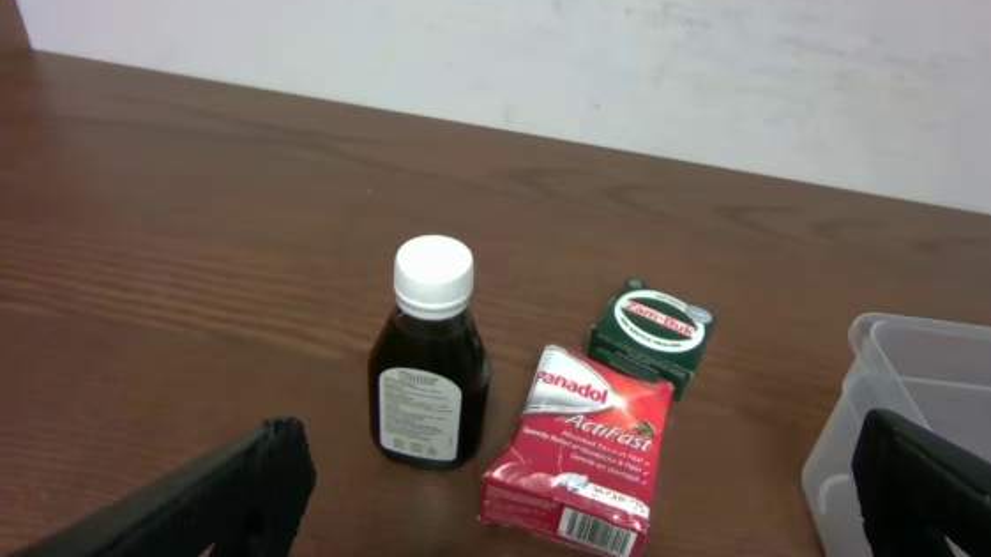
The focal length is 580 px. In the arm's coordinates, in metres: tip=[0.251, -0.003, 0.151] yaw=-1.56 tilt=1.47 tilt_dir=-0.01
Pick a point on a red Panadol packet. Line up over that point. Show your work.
Red Panadol packet: pixel (571, 478)
Where the gripper would land: below the image
Error right in the image ≈ 0.026 m
Error up in the image ≈ 0.086 m
Image right, in the arm's axes = (cos(yaw), sin(yaw)) = (cos(-1.56), sin(-1.56)) = (0.011, -1.000)
Image up, in the arm's axes = (-sin(yaw), cos(yaw)) = (1.000, 0.011)
Move = error right · image right + error up · image up = 0.026 · (0.011, -1.000) + 0.086 · (1.000, 0.011) = (0.086, -0.025) m
New position = tip + move = (0.251, -0.003) + (0.086, -0.025) = (0.337, -0.028) m
Distance to move = √(0.086² + (-0.025)²) = 0.090 m
Already lined up (within 0.02 m)? 0.090 ≥ 0.02, so no
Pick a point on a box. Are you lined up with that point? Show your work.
Box: pixel (649, 335)
Where the gripper would land: below the image
Error right in the image ≈ 0.072 m
Error up in the image ≈ 0.189 m
Image right, in the arm's axes = (cos(yaw), sin(yaw)) = (cos(-1.56), sin(-1.56)) = (0.011, -1.000)
Image up, in the arm's axes = (-sin(yaw), cos(yaw)) = (1.000, 0.011)
Move = error right · image right + error up · image up = 0.072 · (0.011, -1.000) + 0.189 · (1.000, 0.011) = (0.190, -0.070) m
New position = tip + move = (0.251, -0.003) + (0.190, -0.070) = (0.441, -0.073) m
Distance to move = √(0.190² + (-0.070)²) = 0.202 m
Lined up (within 0.02 m)? 0.202 ≥ 0.02, so no
